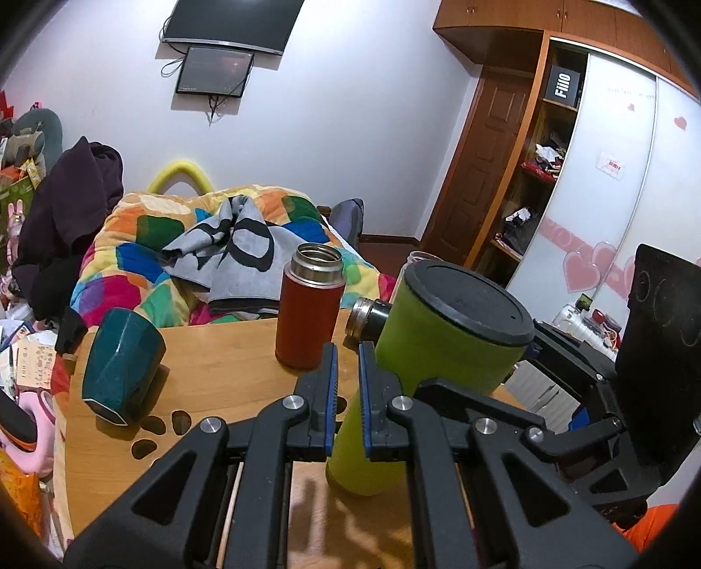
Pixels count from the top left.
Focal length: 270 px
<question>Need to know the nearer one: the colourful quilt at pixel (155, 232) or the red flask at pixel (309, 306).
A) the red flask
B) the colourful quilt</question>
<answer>A</answer>
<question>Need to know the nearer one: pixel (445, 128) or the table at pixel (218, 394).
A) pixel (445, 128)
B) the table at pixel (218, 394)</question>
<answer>B</answer>
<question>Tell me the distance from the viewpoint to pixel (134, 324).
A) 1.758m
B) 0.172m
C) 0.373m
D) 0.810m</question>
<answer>B</answer>
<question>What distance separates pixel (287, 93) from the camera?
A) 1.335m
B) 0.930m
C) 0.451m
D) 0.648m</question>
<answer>A</answer>
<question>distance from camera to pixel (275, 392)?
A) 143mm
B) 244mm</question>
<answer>B</answer>
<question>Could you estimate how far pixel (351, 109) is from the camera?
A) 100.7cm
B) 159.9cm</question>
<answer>B</answer>
